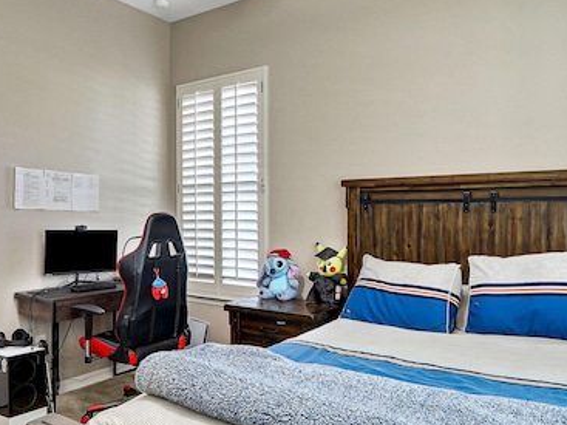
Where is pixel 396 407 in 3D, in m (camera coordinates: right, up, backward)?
(0.27, -0.47, -1.20)

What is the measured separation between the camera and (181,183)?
4.18 metres

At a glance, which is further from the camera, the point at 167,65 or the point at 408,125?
the point at 167,65

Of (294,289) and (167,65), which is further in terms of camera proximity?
(167,65)

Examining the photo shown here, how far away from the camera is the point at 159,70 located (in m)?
4.21

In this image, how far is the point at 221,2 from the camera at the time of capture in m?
3.89

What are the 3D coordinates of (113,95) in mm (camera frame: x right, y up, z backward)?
(-1307, 901, -3848)

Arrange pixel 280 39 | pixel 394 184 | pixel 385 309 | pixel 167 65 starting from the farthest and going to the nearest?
1. pixel 167 65
2. pixel 280 39
3. pixel 394 184
4. pixel 385 309

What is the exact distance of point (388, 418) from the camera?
105 centimetres

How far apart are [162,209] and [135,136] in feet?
2.12

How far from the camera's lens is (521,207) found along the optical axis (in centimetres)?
266

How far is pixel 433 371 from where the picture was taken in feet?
5.65

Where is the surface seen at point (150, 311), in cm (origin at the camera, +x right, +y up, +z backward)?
(-74, -55, -279)

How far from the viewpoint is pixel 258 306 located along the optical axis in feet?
9.97

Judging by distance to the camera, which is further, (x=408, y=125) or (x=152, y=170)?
(x=152, y=170)

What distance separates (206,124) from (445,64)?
1.89 m

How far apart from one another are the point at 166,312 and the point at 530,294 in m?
1.90

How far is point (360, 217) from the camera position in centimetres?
317

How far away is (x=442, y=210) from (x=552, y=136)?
668 mm

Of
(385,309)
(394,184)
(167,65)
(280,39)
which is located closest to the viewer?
(385,309)

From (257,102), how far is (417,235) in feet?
5.11

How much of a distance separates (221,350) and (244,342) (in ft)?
4.92

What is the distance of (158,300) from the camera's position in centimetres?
281
